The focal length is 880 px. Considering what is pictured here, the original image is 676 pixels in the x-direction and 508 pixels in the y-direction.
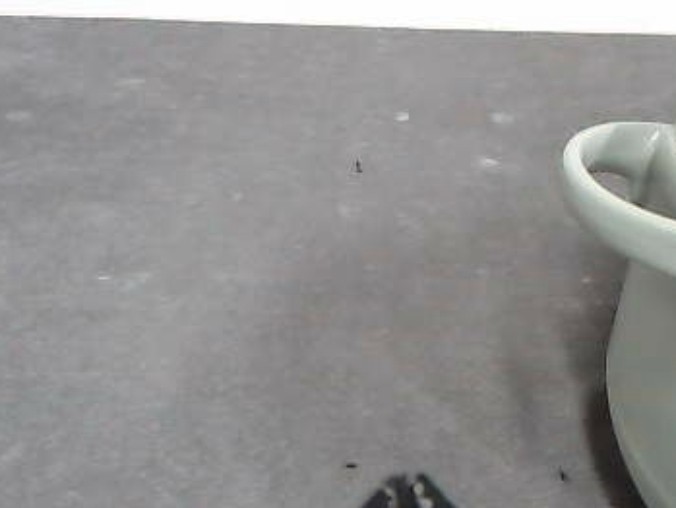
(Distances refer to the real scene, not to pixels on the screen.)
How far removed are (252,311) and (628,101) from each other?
13.69 inches

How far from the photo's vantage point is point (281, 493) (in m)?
0.288

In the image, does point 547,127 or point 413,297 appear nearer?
point 413,297

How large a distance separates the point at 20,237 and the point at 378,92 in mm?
273

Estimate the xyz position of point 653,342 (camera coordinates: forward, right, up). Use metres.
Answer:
(0.240, 0.089, -0.025)

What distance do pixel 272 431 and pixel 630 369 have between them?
128mm

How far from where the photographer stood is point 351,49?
689 millimetres

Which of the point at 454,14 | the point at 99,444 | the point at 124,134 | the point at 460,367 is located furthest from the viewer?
the point at 454,14

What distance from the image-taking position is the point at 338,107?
23.08 inches

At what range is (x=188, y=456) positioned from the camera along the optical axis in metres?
0.303

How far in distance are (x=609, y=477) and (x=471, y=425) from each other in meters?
0.052

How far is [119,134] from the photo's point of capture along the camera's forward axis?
54.1 centimetres

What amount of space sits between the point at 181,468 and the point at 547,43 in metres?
0.526

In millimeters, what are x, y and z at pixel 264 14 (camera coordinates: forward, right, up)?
(744, -59, 194)

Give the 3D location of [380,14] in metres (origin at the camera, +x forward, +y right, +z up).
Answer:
(0.742, 0.036, 0.196)

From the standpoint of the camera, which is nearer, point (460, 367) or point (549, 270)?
point (460, 367)

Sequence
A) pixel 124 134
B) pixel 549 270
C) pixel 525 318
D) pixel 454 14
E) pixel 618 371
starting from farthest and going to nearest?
1. pixel 454 14
2. pixel 124 134
3. pixel 549 270
4. pixel 525 318
5. pixel 618 371

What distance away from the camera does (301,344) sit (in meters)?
0.359

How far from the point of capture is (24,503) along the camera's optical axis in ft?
0.937

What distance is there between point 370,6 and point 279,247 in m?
0.374

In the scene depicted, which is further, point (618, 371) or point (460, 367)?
point (460, 367)

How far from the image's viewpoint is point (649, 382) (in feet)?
0.794

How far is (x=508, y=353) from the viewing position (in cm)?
35.1
